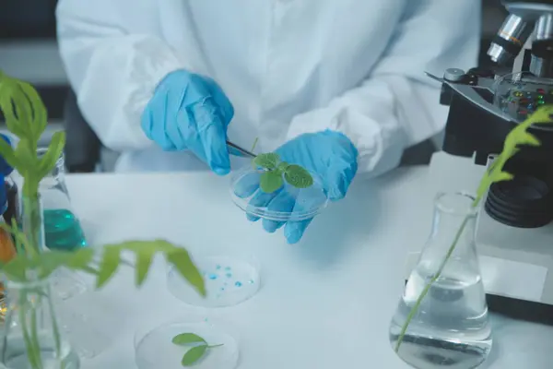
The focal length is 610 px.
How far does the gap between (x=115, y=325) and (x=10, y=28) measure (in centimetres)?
120

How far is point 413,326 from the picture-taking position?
2.11 ft

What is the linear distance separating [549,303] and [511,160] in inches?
6.7

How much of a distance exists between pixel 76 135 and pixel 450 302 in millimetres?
820

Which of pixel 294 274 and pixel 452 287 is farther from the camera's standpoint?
pixel 294 274

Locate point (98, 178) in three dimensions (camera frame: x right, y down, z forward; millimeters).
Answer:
(-286, -10, 978)

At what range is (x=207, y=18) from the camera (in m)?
1.12

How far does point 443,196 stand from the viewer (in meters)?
0.59

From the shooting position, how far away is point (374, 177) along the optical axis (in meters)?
1.01

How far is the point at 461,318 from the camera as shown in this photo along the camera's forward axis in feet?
2.03

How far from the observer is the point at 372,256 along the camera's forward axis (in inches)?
32.1

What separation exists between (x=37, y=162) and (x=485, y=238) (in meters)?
0.48

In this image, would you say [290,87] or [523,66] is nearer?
[523,66]

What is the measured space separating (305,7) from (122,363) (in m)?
0.68

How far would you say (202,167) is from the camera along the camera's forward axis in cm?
119

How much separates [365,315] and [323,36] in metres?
0.56

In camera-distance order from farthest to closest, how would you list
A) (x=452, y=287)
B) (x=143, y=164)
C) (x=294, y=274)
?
(x=143, y=164) > (x=294, y=274) > (x=452, y=287)

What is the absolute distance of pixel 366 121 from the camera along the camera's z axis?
1008 mm

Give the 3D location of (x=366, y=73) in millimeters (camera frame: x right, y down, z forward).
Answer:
(170, -210, 1151)

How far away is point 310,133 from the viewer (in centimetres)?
96

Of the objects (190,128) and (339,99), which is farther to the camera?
(339,99)

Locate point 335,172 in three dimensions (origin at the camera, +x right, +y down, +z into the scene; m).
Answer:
(0.08, -0.02, 0.85)

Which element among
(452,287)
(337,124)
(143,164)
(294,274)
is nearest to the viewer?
(452,287)
